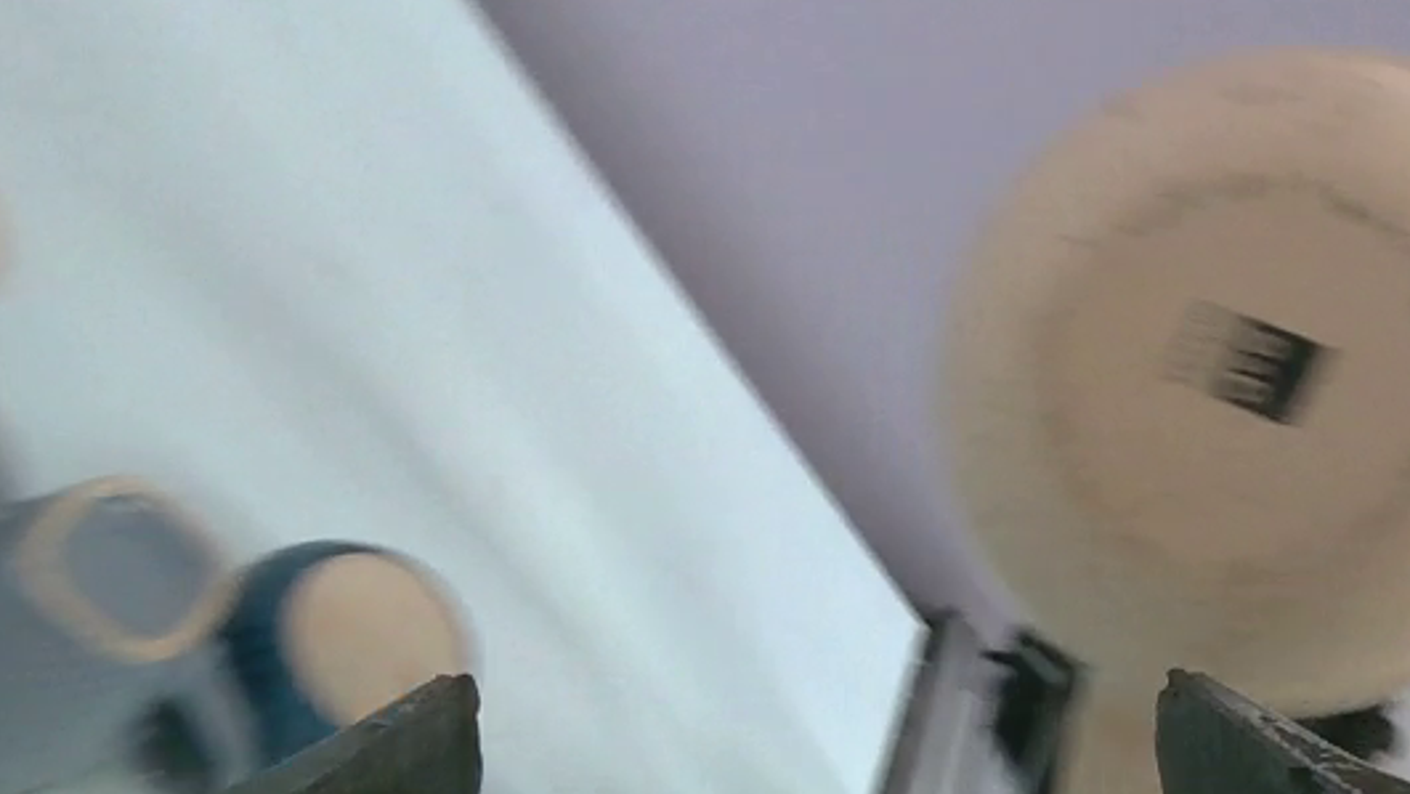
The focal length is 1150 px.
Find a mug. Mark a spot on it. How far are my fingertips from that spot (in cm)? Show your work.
Where the fingertips would meet: pixel (819, 703), depth ~ 14.9 cm
Mug: pixel (14, 659), depth ~ 24.9 cm
Ahead = object depth - fingertip depth = 24.9 - 14.9 = 10.0 cm
Right of the fingertips ~ -17.8 cm
Down from the fingertips ~ 0.4 cm
Straight-line distance = sqrt(ahead**2 + right**2 + down**2) = sqrt(10.0**2 + (-17.8)**2 + 0.4**2) = 20.4 cm
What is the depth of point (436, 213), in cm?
55.4
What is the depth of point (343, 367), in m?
0.47
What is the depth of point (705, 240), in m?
0.75
